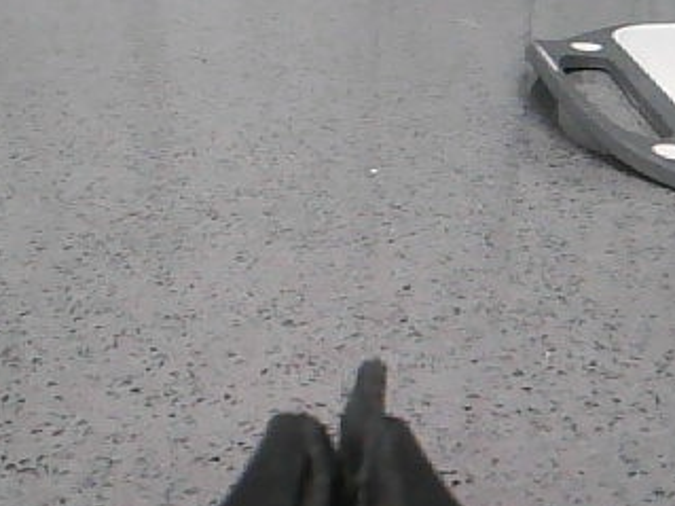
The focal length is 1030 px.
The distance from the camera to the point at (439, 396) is 267 mm.
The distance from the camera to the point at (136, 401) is 267 mm.
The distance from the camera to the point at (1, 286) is 324 mm.
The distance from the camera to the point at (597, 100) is 477 mm.
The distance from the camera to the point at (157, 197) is 386 mm.
